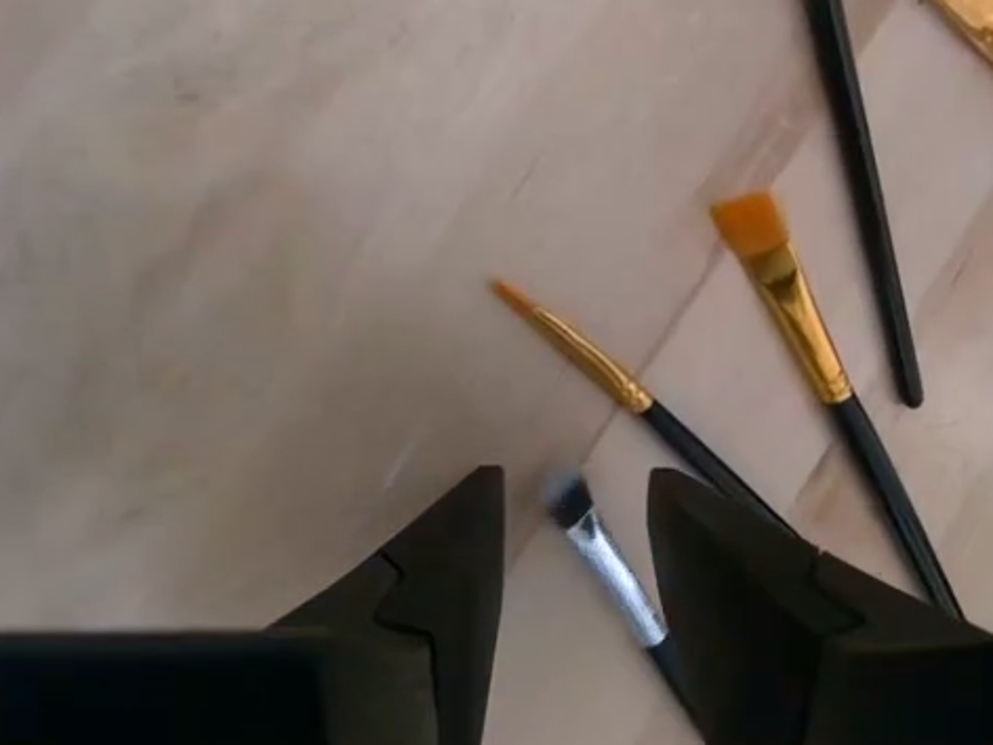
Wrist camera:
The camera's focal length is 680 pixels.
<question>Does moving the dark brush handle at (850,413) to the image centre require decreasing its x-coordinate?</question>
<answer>yes</answer>
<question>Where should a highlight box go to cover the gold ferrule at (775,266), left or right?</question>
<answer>right</answer>
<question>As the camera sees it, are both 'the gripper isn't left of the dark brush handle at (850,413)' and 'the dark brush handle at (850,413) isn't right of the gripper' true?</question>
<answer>no</answer>
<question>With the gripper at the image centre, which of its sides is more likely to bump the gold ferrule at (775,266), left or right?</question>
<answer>right</answer>
